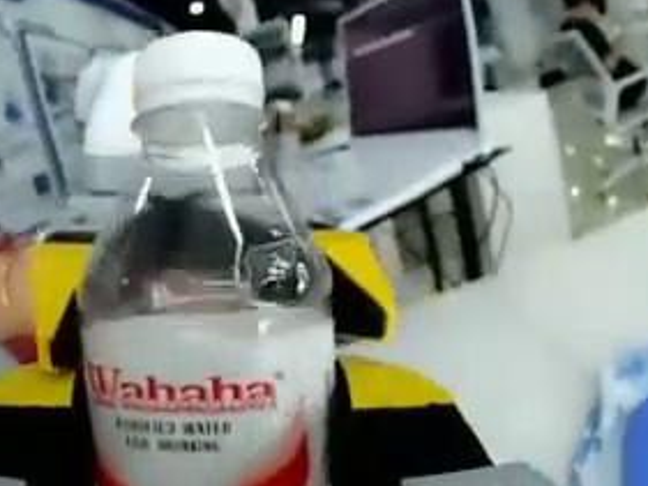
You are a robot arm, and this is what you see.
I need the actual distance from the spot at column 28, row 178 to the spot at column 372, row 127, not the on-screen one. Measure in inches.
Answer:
70.7 in.
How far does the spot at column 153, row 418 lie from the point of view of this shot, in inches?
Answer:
3.2 in.
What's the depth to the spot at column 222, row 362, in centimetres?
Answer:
8.3 cm.
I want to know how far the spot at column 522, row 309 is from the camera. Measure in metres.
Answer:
0.488 m.
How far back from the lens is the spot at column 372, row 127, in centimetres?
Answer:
81.2 cm.
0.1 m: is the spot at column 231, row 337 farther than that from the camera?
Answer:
No.
